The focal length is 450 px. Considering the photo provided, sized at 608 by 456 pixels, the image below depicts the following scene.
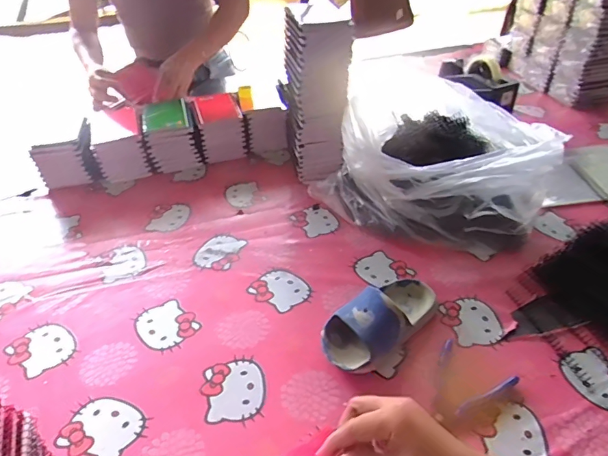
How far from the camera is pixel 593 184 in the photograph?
2.644ft

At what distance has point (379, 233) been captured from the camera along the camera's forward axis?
73.0 cm

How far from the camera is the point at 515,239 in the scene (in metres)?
0.685

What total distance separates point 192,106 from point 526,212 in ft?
2.249

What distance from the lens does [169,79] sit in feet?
3.800

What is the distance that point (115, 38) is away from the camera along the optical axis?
160.3 cm

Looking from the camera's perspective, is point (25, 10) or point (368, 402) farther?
point (25, 10)

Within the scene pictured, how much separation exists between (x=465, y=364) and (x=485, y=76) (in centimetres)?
75.0

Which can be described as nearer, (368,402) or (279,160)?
(368,402)

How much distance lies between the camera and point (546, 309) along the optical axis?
1.979 feet

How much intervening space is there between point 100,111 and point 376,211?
29.95 inches

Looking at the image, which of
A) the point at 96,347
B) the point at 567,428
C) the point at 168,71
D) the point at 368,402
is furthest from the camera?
the point at 168,71

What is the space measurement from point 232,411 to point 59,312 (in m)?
0.304

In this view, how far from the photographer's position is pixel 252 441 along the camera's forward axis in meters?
0.484

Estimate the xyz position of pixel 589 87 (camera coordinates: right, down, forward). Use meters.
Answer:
(0.674, -0.333, 1.062)

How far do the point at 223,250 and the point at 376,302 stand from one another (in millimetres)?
285

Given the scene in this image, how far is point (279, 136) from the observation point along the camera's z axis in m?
0.951

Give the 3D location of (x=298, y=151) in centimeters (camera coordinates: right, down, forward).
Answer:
(-1.1, -14.1, 82.8)

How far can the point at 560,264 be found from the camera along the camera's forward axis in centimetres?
62.8

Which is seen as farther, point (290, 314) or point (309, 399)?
point (290, 314)

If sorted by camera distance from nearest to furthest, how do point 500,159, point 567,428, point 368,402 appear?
point 368,402 → point 567,428 → point 500,159

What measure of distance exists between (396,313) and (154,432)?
1.001 ft

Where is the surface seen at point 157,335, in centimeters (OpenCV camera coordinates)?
(-19.4, 14.2, 59.6)
